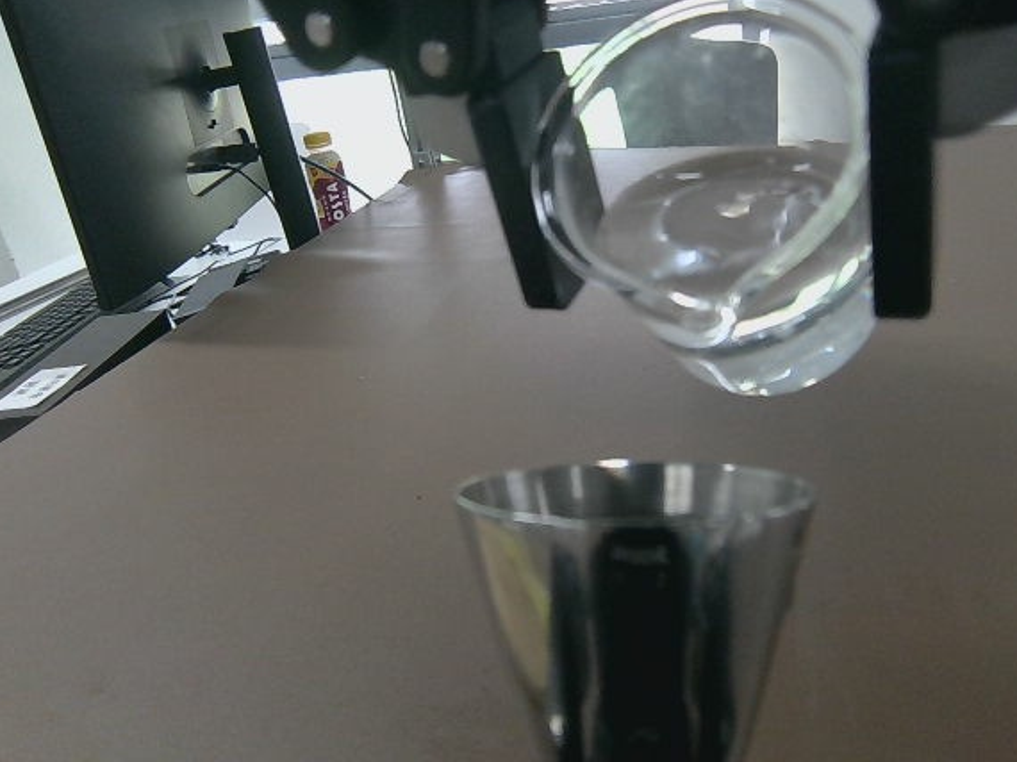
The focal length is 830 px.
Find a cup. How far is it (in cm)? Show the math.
Pixel: (702, 165)
Edges: (536, 201), (866, 188)
Apparent size = sqrt((866 - 536)^2 + (201 - 188)^2) = 330 px
Real size ≈ 5.5 cm
Depth = focal length * real size / apparent size = 830 * 5.5 / 330 = 13.8 cm
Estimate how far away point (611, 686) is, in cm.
11.9
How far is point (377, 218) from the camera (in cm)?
100.7
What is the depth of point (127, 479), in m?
0.521
